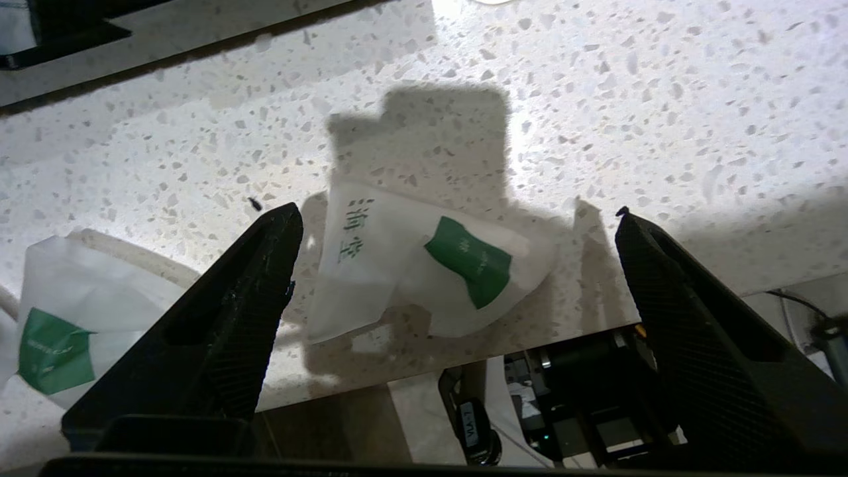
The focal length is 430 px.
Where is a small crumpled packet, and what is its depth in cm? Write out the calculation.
Location: (424, 264)
Edges: (321, 259), (528, 294)
Span in the image = √((528 − 321)² + (294 − 259)²) = 210 px
Real span ≈ 6.7 cm
Depth = focal length × real span ÷ span in the image = 430 × 6.7 ÷ 210 = 13.7 cm
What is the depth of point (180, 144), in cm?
16.8
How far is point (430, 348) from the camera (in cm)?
17.8
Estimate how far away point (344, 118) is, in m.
0.162
